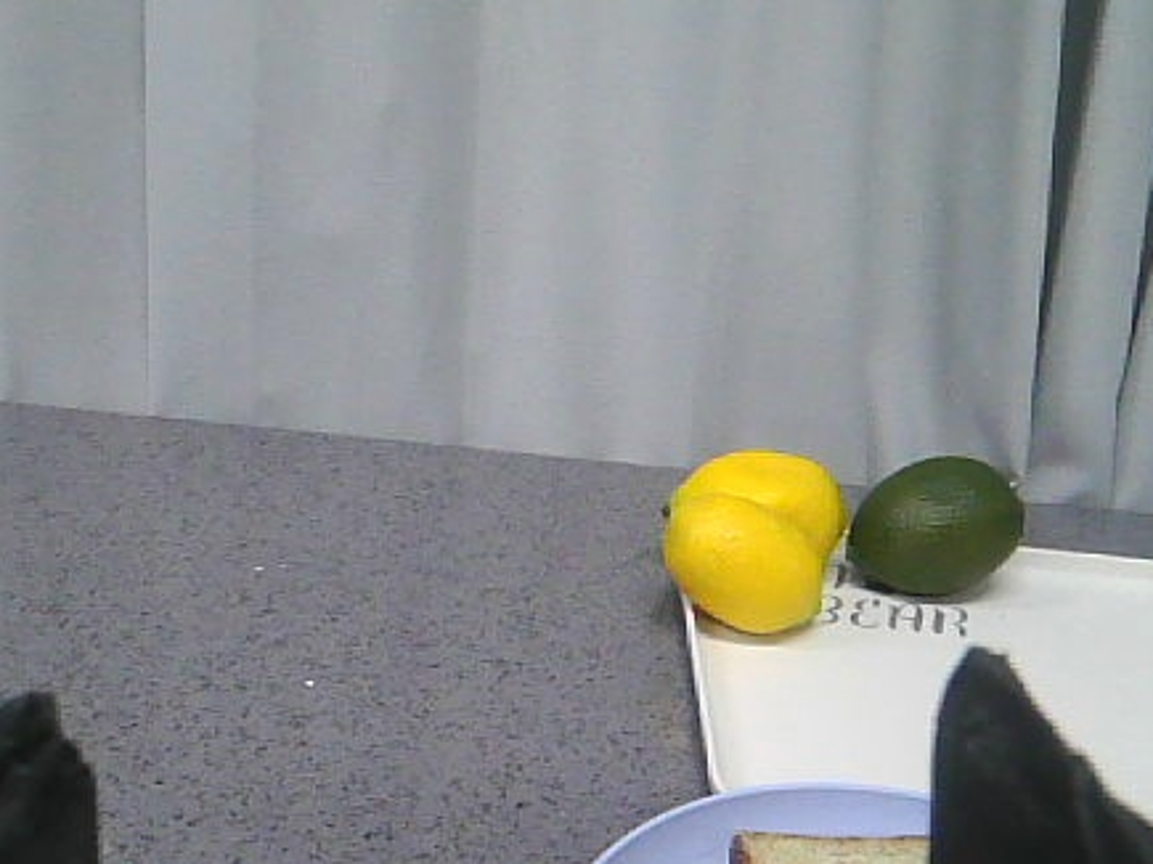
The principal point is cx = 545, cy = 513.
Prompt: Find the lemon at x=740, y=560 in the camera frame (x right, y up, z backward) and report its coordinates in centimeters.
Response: (8.6, -2.1, -57.3)

